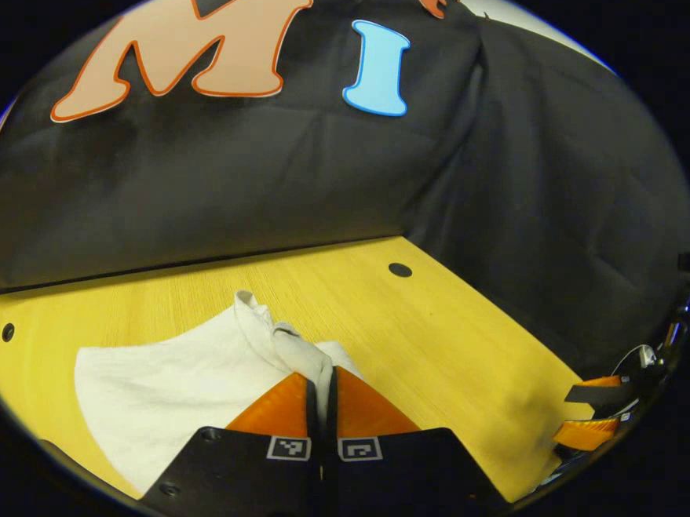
1. Guess how far the trousers @ column 169, row 387 is from the lens.
a: 35.4cm
b: 70.7cm
c: 17.7cm
c: 17.7cm
2. How far does the spot at column 288, row 198 lie from the point of view of this shot?
a: 44.6cm
b: 171.1cm
c: 109.3cm
d: 69.8cm
a: 44.6cm
3. Find the distance between the spot at column 129, row 384 and the camera.
a: 31.6cm
b: 16.1cm
b: 16.1cm
4. Distance of the spot at column 259, row 89 from the lens?
a: 17.2cm
b: 28.4cm
b: 28.4cm
5. From where this photo was taken, how far away is the spot at column 414, row 314?
a: 23.8cm
b: 44.3cm
b: 44.3cm
6. I want the one farther from the camera, the spot at column 185, row 270 or the spot at column 430, row 253.
a: the spot at column 430, row 253
b: the spot at column 185, row 270
a: the spot at column 430, row 253
7. What is the distance between the camera and the spot at column 328, row 316?
a: 39.1cm
b: 24.4cm
a: 39.1cm
